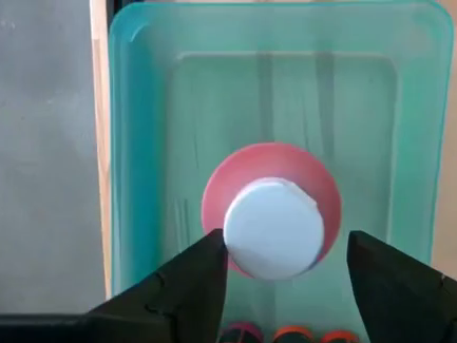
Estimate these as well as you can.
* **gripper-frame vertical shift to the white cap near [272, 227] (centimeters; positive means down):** -1.5
